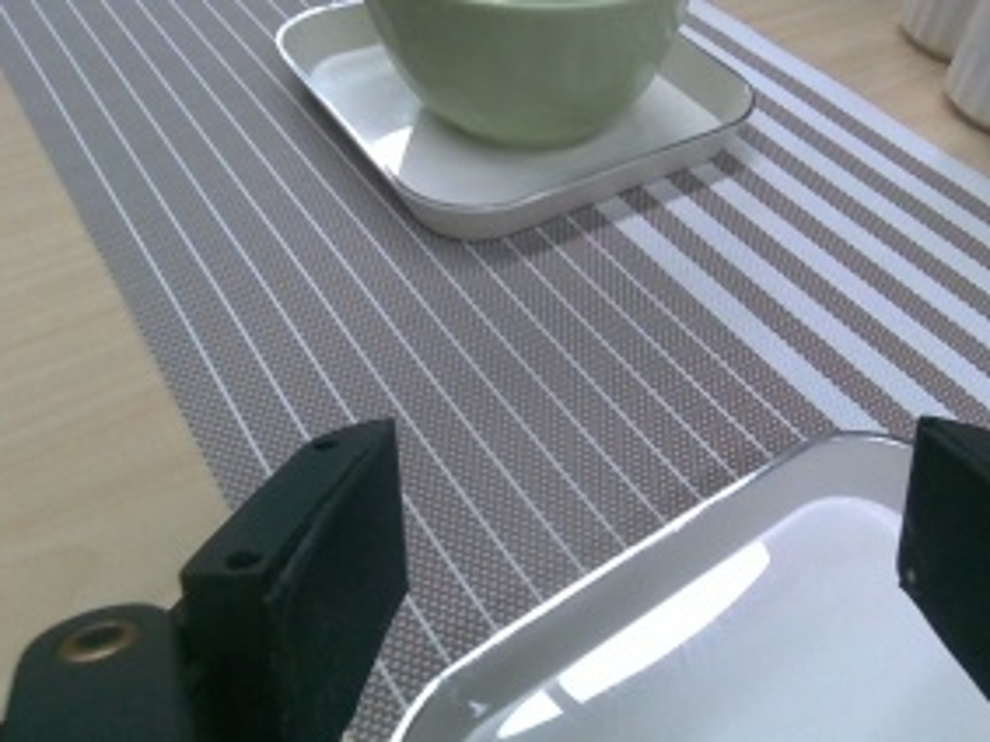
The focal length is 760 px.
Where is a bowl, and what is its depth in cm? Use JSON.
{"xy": [526, 68], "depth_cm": 23.8}
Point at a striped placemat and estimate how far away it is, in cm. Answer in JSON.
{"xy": [820, 288], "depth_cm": 25.9}
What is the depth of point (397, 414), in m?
0.214
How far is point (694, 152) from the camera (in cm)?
28.8
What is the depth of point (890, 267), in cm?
26.9
